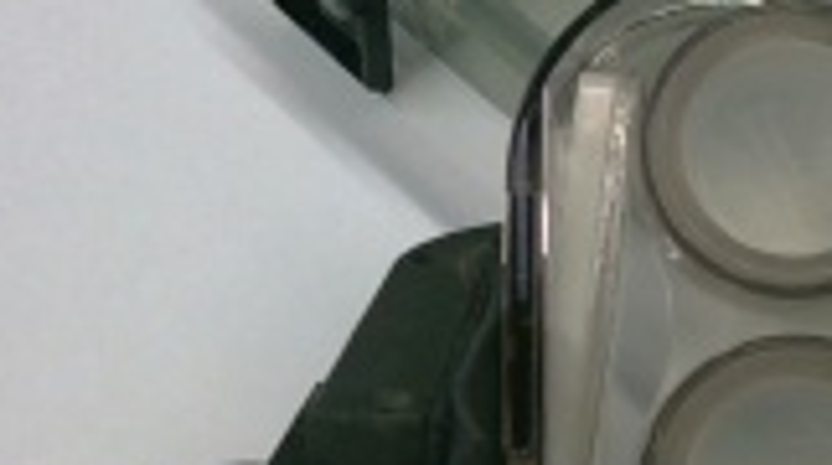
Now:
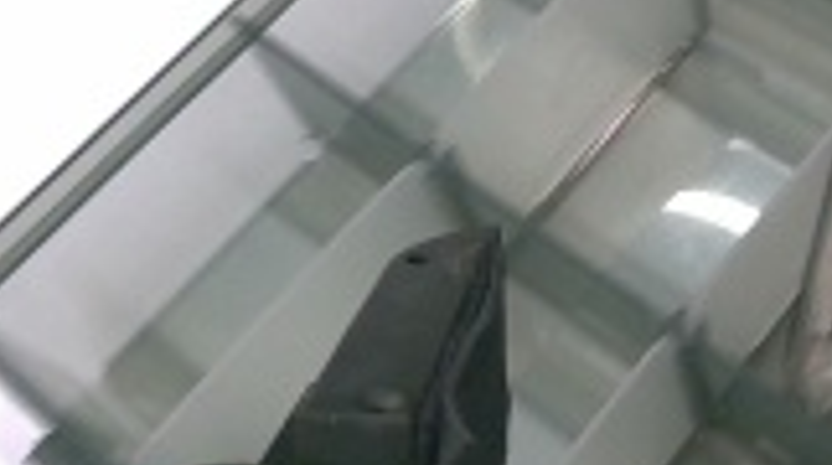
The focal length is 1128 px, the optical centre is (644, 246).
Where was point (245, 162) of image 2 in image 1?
out of view
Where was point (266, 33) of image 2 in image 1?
out of view
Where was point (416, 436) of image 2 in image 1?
on the gripper
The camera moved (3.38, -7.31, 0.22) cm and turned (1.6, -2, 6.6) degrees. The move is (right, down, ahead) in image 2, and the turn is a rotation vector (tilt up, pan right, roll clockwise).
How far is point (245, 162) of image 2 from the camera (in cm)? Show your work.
Match in image 1: out of view, so can't triangulate
Depth ≈ 20.7 cm
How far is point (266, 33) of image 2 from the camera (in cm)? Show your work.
Match in image 1: out of view, so can't triangulate
Depth ≈ 18.8 cm
